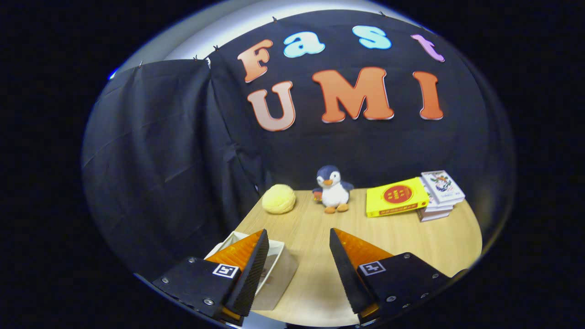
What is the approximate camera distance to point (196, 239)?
716mm

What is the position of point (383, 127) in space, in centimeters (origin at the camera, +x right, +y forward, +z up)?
(41.5, 61.3, 23.7)

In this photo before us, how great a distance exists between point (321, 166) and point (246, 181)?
615 millimetres

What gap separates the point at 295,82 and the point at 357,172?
64.7cm

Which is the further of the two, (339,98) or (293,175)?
(293,175)

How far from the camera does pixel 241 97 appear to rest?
0.832 metres

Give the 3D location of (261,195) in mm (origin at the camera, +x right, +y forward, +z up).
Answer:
(-306, 1218, -244)

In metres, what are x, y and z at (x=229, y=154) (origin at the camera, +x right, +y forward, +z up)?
(-0.498, 1.008, 0.136)

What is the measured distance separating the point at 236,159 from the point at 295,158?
46.1 centimetres

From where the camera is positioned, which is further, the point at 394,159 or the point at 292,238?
the point at 394,159

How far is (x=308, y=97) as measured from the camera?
0.683 metres

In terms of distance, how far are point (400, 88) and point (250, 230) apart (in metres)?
1.048

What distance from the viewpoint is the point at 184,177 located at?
743 mm

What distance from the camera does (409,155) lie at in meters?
0.613

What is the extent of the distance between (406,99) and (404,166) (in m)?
0.393

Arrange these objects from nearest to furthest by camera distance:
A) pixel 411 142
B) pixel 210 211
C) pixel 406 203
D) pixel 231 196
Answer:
pixel 406 203 → pixel 411 142 → pixel 210 211 → pixel 231 196

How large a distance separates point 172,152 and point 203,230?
62.2cm

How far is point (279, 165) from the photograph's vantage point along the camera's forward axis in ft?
3.334

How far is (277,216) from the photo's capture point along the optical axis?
26.85 inches

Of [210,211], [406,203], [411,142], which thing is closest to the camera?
[406,203]

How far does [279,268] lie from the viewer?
29.2 cm

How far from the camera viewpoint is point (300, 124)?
0.780m

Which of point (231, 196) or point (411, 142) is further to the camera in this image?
point (231, 196)
